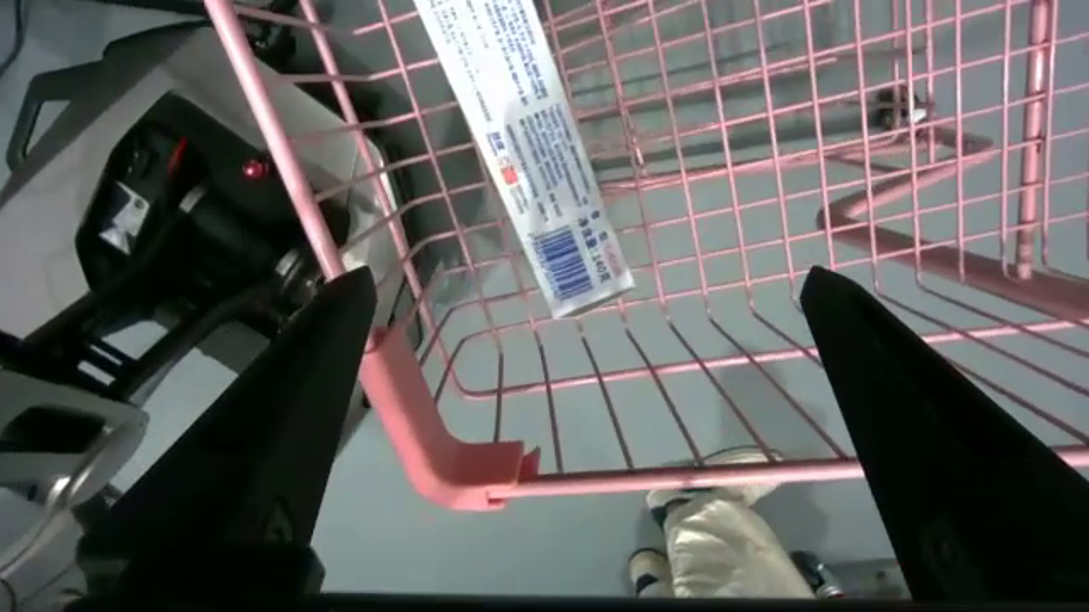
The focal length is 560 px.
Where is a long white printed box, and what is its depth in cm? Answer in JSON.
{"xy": [518, 136], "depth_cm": 23.1}
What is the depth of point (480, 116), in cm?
22.9
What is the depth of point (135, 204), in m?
0.776
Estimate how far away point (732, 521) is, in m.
0.938
